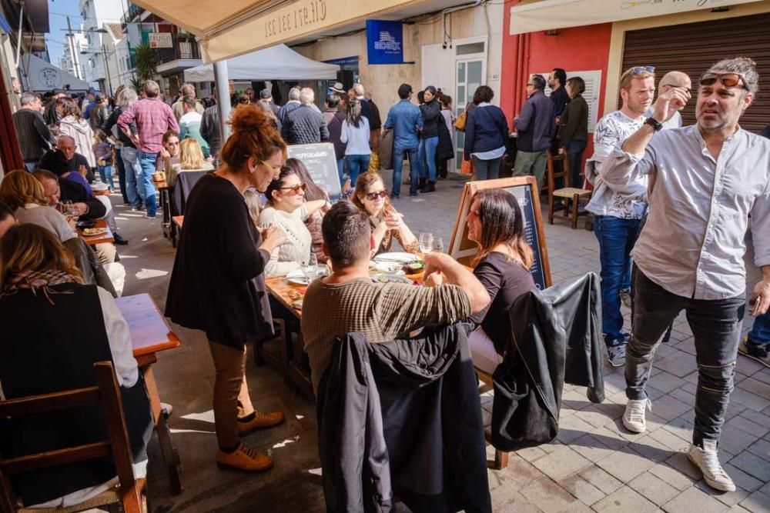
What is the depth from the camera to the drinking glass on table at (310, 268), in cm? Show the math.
Edge pixels: (311, 252), (309, 283)
Real span across the line of sight ≈ 19.0 cm
Span in pixels = √((311 − 309)² + (283 − 252)²) = 31 px
Focal length ≈ 510 px
Distance = focal length × real span / span in pixels = 510 × 19.0 / 31 = 312.6 cm
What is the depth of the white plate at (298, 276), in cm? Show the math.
Edge pixels: (285, 277), (311, 281)
Real span across the line of sight ≈ 16.1 cm
Span in pixels = √((311 − 285)² + (281 − 277)²) = 26 px
Distance = focal length × real span / span in pixels = 510 × 16.1 / 26 = 315.8 cm
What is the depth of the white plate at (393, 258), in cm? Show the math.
Edge pixels: (374, 256), (419, 259)
Real span across the line of sight ≈ 29.7 cm
Span in pixels = √((419 − 374)² + (259 − 256)²) = 45 px
Distance = focal length × real span / span in pixels = 510 × 29.7 / 45 = 336.6 cm
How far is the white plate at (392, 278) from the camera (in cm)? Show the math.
Edge pixels: (372, 277), (411, 280)
Real span across the line of sight ≈ 22.6 cm
Span in pixels = √((411 − 372)² + (280 − 277)²) = 39 px
Distance = focal length × real span / span in pixels = 510 × 22.6 / 39 = 295.5 cm
